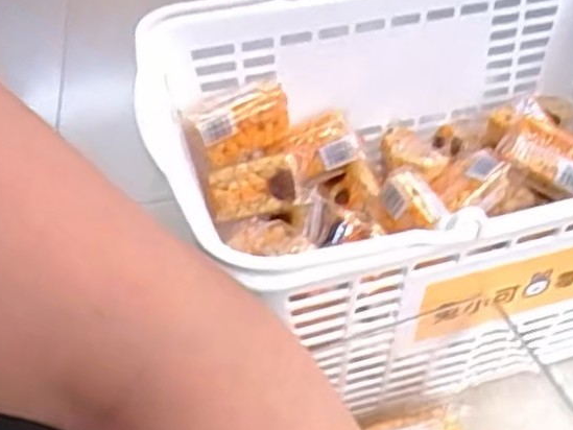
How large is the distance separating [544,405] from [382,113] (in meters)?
0.299

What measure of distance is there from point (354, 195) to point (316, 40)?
0.453 feet

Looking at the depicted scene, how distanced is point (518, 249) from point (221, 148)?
264mm

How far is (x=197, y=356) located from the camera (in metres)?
0.178

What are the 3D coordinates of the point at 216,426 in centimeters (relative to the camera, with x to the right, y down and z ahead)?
(-1.8, 5.5, 18.2)

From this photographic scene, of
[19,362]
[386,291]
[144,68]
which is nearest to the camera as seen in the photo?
[19,362]

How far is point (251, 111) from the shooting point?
58.2 centimetres

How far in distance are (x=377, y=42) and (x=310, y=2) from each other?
0.243 feet

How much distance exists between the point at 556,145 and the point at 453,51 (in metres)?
0.134

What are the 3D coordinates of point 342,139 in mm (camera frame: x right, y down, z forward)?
(49, -65, 610)

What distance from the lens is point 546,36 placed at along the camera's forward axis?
659 millimetres

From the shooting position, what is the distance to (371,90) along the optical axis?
0.645 meters

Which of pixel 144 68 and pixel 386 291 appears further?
pixel 144 68

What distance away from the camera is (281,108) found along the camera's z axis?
59.6 centimetres

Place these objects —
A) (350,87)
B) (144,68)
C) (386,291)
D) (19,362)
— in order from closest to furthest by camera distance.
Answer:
(19,362), (386,291), (144,68), (350,87)

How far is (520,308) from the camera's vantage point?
1.565ft

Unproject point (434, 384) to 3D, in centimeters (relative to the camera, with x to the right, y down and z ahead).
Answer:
(11.1, 12.7, 52.3)

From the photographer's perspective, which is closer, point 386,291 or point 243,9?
point 386,291

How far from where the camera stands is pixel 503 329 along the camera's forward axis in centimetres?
48.8

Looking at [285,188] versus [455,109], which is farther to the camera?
[455,109]

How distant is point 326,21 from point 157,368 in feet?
1.525

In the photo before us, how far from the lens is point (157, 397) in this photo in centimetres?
17.7

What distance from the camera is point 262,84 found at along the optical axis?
609 mm
